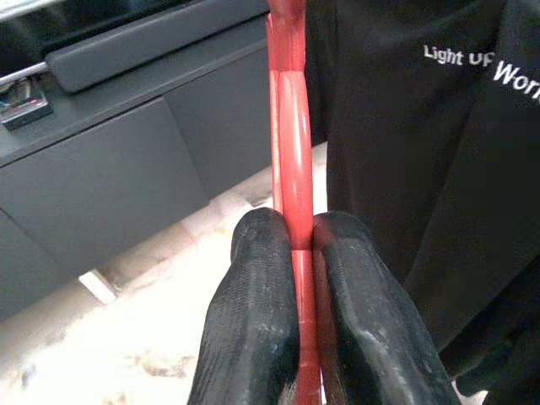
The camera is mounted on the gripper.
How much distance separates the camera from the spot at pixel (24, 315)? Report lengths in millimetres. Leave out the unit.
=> 1014
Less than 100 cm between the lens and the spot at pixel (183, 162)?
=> yes
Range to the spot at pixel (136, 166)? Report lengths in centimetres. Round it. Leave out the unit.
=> 75
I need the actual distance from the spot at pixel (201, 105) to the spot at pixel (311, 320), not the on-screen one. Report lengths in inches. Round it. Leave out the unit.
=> 30
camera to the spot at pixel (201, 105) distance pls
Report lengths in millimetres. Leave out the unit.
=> 770
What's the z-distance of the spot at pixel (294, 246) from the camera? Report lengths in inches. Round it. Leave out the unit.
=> 4
